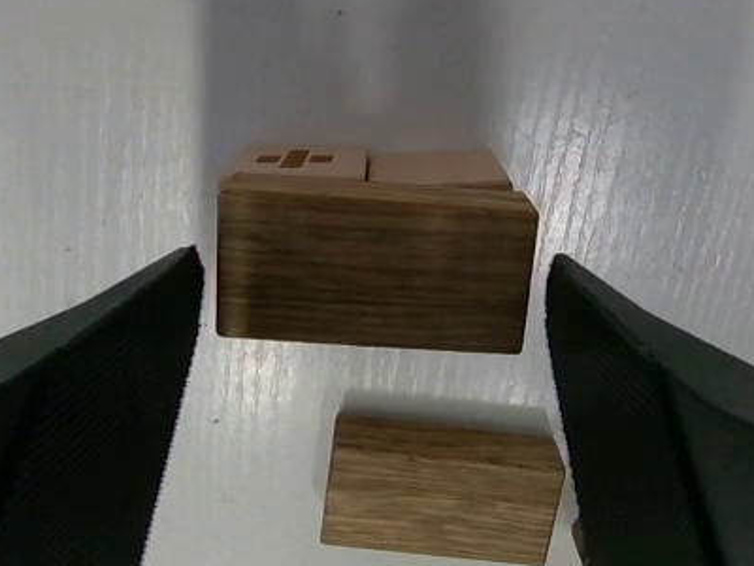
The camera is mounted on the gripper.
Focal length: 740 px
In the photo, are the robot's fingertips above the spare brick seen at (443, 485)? Yes.
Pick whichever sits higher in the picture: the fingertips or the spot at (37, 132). In the picture, the spot at (37, 132) appears higher than the fingertips.
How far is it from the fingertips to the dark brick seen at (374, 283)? About 1.1 centimeters.
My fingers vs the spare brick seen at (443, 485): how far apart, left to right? That's 1.8 centimeters right.
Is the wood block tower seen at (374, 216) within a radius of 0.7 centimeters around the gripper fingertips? No.
